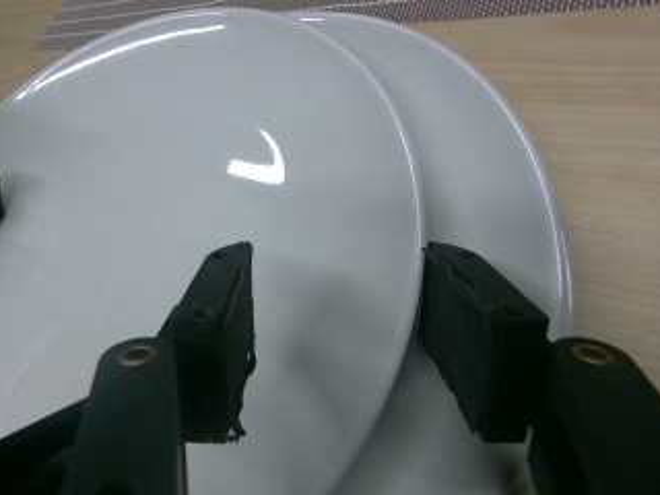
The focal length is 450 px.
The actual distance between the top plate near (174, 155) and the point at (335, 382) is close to 12 cm.
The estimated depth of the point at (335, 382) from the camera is 10 cm.
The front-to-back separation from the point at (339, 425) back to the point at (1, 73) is 19 cm.
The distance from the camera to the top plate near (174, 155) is 17 cm.
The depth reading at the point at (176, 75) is 18 cm.
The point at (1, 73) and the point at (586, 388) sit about 37 cm from each other.
